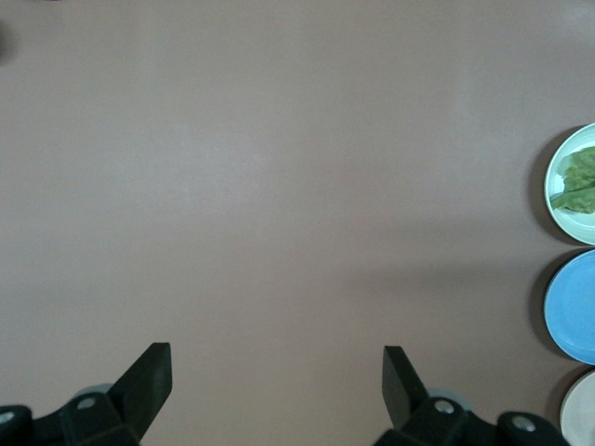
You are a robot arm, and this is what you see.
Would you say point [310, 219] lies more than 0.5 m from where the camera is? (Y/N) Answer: Y.
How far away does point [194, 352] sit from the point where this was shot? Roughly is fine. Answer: 0.64 m.
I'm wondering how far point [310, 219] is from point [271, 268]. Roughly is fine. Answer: 0.11 m.
